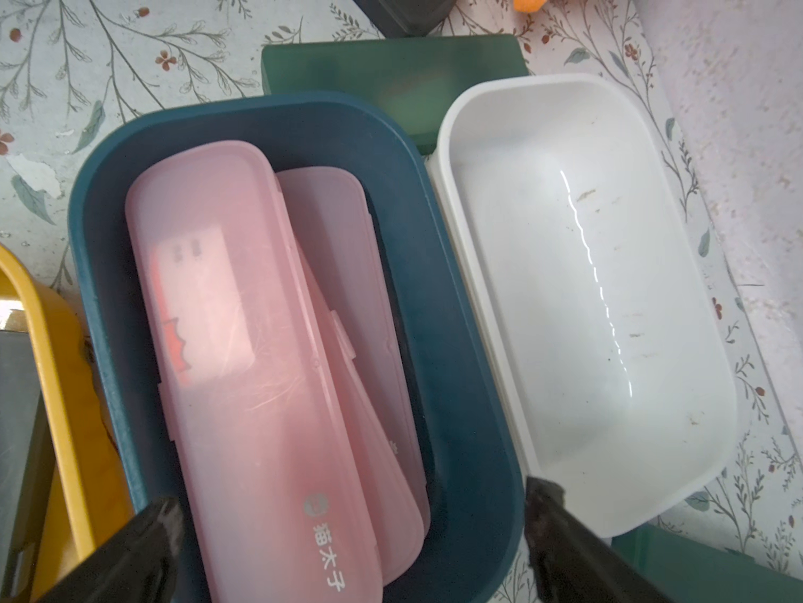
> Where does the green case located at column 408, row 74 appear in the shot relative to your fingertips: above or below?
Above.
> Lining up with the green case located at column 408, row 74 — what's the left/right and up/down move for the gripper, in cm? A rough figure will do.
4 cm right, 12 cm up.
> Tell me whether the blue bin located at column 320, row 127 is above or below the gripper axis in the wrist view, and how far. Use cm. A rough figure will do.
9 cm up.
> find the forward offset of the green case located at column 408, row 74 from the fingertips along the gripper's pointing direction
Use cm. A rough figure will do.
24 cm.
